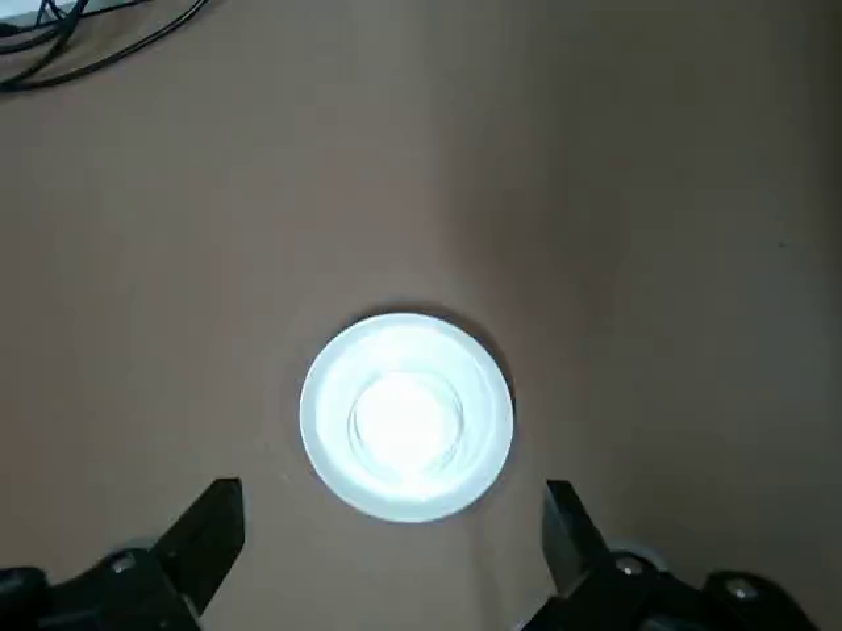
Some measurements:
* **the cream dish at (407, 414) separation from fingertips (meters):** 0.298
